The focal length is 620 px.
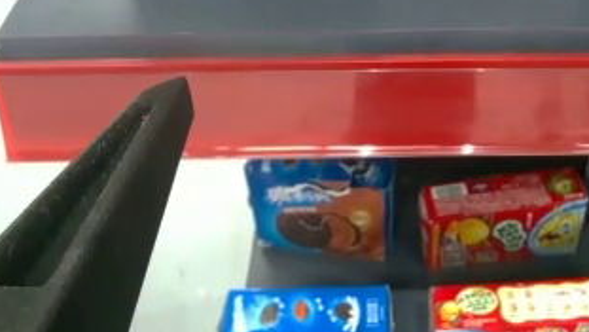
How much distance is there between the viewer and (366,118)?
22.9 centimetres

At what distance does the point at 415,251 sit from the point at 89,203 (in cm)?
50.7

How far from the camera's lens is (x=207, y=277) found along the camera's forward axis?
1.200 metres

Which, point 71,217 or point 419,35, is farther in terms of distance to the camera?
point 419,35

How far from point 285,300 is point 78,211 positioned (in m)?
0.400

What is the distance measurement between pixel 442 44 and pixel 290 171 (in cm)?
33.1

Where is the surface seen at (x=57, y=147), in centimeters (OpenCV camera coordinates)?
(-8.8, -0.8, 24.9)

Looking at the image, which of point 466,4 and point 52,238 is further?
point 466,4

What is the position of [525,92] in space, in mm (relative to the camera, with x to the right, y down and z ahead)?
(84, -27, 215)

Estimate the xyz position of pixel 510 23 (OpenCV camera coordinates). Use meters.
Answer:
(0.078, -0.052, 0.214)

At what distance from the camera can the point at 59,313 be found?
0.082m

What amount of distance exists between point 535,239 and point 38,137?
43.0cm

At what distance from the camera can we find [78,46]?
9.50 inches

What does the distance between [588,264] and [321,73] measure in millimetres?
434

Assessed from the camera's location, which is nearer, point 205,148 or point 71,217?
point 71,217

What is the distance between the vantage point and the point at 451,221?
1.693 ft

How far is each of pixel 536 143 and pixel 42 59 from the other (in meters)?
0.189

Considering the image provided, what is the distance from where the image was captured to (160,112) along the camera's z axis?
11.6 cm

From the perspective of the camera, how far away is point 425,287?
0.557 metres

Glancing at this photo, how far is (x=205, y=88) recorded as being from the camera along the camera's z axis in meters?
0.233

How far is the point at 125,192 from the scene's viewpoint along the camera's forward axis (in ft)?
0.331
